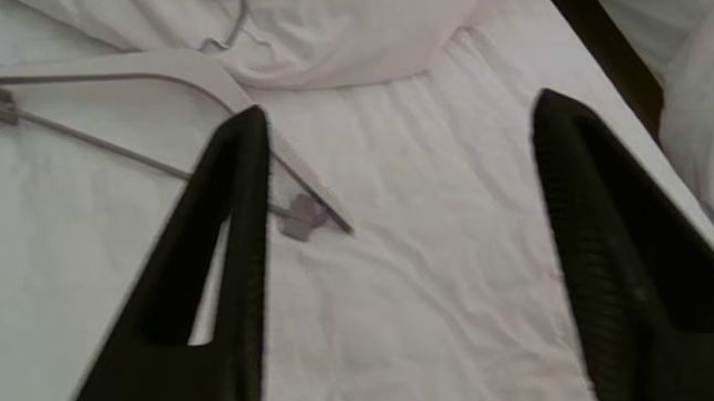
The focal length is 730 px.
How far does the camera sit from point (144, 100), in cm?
About 79.2 cm

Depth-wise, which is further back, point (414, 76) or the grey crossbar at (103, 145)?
Point (414, 76)

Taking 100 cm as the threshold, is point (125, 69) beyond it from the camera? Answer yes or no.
No

